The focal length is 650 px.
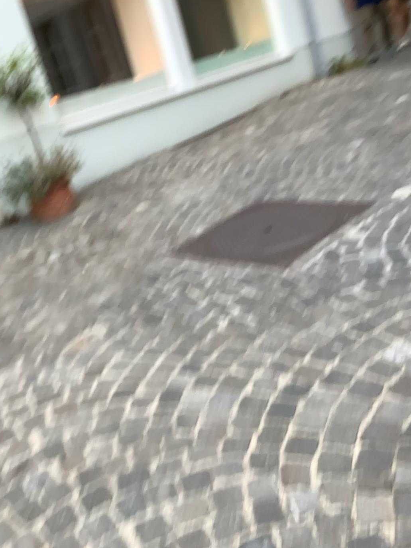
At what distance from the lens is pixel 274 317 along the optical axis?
265cm

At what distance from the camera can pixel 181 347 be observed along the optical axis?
261cm

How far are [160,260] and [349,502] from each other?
2155 mm

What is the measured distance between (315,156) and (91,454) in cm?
328

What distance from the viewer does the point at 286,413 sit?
80.8 inches

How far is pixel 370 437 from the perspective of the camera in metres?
1.86

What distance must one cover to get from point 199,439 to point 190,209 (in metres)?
2.56

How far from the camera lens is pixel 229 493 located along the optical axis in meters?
1.77

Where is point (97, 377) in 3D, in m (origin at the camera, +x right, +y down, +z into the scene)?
(-0.42, 0.41, 2.54)

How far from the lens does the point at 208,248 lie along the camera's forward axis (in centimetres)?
358

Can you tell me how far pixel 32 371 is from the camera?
2.72 metres

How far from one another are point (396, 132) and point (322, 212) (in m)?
1.53

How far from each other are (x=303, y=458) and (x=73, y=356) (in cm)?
126

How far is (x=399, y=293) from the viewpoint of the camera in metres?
2.54

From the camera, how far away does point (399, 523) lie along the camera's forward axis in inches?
61.4

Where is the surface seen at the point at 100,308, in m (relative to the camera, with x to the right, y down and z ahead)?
(-0.52, 0.17, 3.19)

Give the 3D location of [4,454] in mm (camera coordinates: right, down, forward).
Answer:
(-675, 609, 2175)
